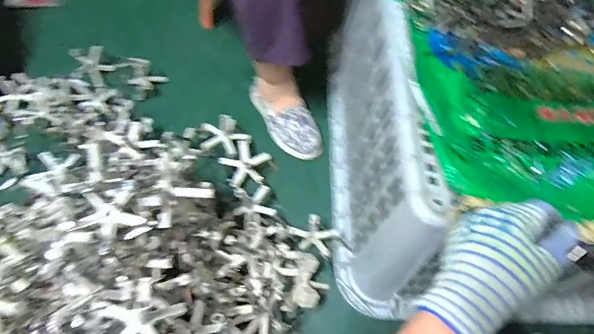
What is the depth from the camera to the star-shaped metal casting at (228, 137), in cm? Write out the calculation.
Edge pixels: (206, 140), (250, 140)
Actual span across the view ≈ 10.8 cm
Apparent span = 250 − 206 = 44 px
Focal length ≈ 380 px
Distance = focal length × actual span / apparent span = 380 × 10.8 / 44 = 93.3 cm
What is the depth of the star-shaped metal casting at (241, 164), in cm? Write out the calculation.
Edge pixels: (217, 160), (271, 160)
Actual span across the view ≈ 12.7 cm
Apparent span = 271 − 217 = 54 px
Distance = focal length × actual span / apparent span = 380 × 12.7 / 54 = 89.4 cm
